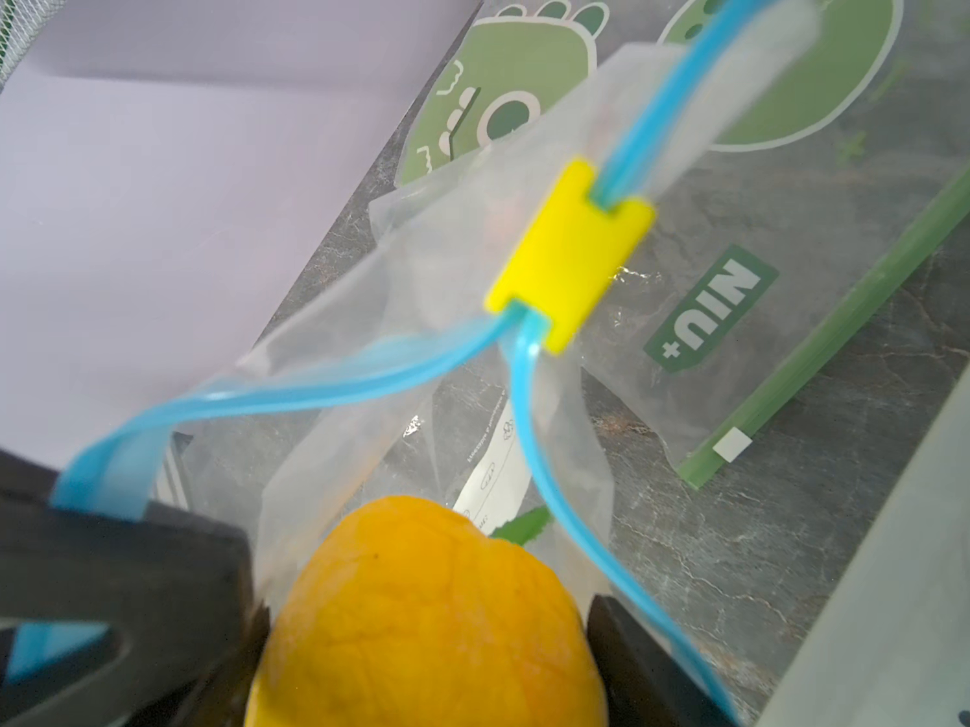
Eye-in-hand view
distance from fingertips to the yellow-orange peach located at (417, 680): 2.8 cm
